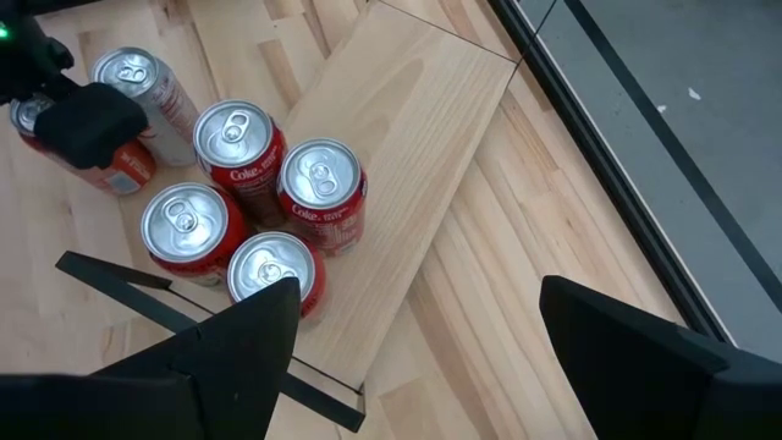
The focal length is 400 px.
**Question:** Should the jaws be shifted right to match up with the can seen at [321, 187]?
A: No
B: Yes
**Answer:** A

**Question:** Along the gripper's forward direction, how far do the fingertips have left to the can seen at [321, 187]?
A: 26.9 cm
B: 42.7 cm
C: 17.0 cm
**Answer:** C

